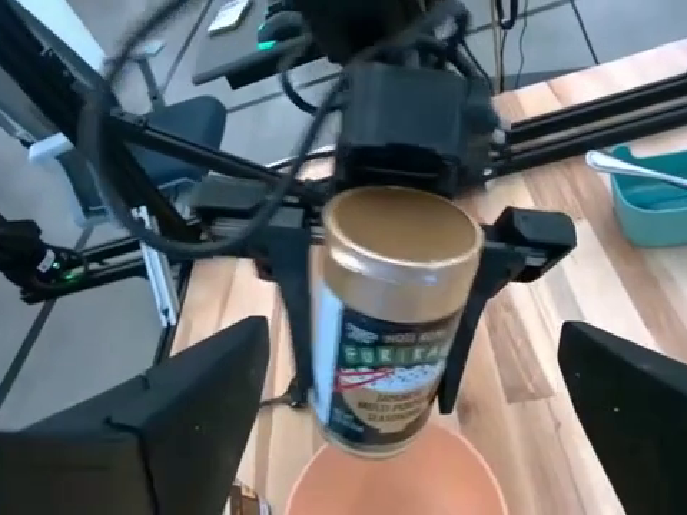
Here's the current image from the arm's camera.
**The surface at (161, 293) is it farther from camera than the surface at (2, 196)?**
No

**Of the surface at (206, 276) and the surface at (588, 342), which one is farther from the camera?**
surface at (206, 276)

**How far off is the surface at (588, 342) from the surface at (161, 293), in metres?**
0.58

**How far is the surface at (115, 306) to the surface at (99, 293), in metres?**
0.17

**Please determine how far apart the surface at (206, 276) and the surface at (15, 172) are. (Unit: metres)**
3.59

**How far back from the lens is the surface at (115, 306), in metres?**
2.07

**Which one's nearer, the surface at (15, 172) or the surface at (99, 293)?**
surface at (99, 293)

